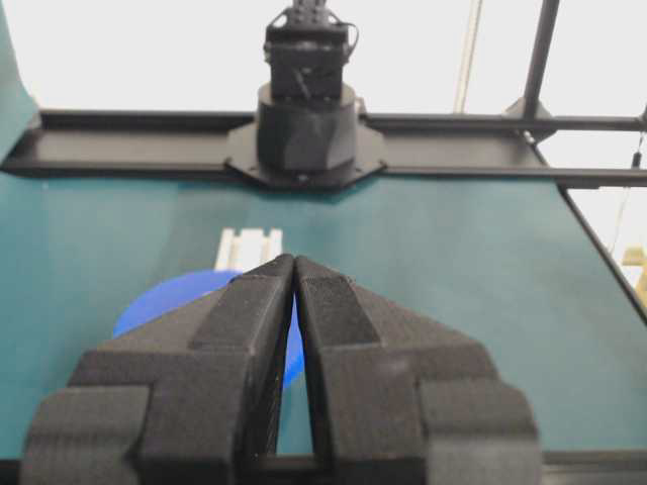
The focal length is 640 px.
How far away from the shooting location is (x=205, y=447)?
79mm

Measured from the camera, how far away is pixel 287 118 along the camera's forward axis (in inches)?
30.39

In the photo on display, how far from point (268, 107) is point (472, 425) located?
0.730 metres

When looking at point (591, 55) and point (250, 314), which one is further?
point (591, 55)

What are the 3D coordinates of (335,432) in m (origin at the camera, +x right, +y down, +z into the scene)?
(0.003, 0.026, 0.085)

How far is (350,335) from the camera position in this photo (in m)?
0.103

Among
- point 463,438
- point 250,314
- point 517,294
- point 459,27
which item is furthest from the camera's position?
point 459,27

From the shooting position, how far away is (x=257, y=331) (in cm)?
10.8

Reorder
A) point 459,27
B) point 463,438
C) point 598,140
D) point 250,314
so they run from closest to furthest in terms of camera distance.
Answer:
1. point 463,438
2. point 250,314
3. point 598,140
4. point 459,27

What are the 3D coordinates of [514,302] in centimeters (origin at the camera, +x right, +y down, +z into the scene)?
(19.2, 6.2, 61.0)

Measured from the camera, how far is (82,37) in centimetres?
116.0

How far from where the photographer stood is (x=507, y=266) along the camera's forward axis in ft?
2.171

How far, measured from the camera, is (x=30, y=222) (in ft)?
2.383

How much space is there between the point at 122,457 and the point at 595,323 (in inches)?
23.02

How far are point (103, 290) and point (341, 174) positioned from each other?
1.083 ft

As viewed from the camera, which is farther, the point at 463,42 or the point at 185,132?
the point at 463,42

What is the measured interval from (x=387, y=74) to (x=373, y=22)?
4.26 inches

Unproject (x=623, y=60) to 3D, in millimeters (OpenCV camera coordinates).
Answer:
(657, -375, 1350)

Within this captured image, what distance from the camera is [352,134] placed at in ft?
2.696

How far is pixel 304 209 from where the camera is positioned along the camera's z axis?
75.8 centimetres

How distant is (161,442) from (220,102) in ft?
4.014

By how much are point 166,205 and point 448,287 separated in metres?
0.344
